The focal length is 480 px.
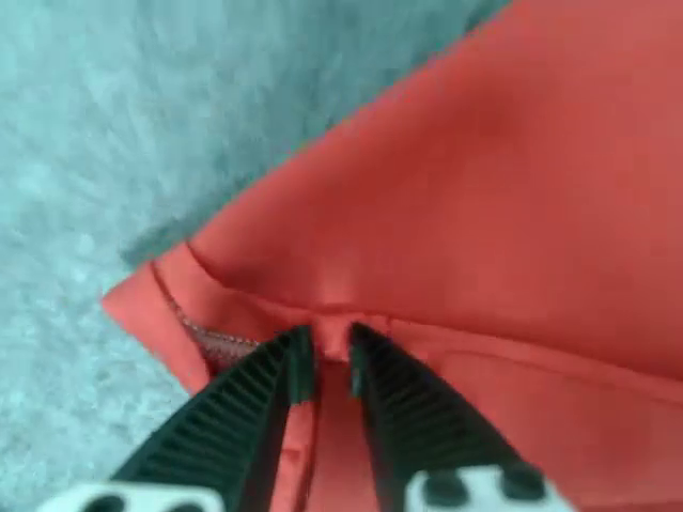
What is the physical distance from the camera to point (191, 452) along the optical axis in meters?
0.086

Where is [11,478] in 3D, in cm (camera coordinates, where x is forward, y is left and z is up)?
(15.5, 10.7, -7.2)

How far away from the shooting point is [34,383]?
145 millimetres

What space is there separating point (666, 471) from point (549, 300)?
0.055 metres

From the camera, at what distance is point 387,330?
0.123 meters

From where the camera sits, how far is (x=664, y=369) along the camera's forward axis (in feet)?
0.401

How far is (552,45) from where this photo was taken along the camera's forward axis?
0.354 ft

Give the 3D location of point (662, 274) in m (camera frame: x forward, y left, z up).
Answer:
(0.119, -0.079, -0.004)

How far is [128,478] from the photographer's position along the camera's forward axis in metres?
0.079

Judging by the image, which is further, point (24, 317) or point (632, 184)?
point (24, 317)

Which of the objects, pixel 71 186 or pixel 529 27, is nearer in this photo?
pixel 529 27

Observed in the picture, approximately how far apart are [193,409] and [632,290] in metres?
0.106

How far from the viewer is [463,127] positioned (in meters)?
0.110

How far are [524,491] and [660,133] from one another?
8.7cm

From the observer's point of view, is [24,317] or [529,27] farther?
[24,317]

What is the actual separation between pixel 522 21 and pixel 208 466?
111 mm

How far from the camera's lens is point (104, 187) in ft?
0.420

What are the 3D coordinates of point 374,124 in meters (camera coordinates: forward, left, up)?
(0.111, -0.008, 0.030)

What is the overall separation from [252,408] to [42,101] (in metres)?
0.096

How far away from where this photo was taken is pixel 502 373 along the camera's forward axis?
0.123 m

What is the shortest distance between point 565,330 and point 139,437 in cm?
12.5
